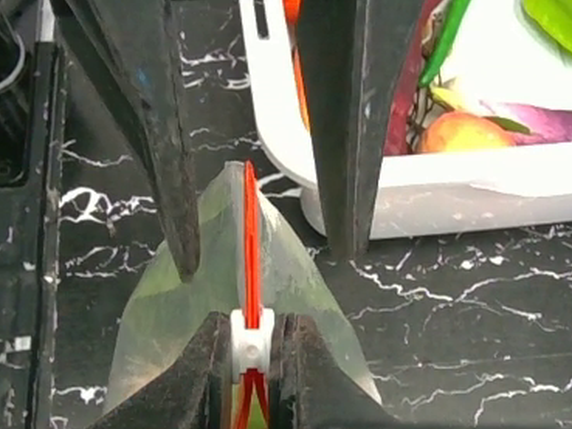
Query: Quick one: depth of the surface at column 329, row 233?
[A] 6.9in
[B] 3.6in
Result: [A] 6.9in
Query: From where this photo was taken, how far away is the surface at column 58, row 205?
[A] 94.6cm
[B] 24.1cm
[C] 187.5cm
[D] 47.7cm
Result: [D] 47.7cm
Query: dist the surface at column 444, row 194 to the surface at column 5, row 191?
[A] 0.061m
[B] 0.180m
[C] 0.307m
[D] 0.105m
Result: [C] 0.307m
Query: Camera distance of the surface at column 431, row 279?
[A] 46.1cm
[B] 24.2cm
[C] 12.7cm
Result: [A] 46.1cm
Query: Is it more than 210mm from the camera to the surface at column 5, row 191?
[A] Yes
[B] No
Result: [A] Yes
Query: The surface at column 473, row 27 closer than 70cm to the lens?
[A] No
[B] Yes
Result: [B] Yes
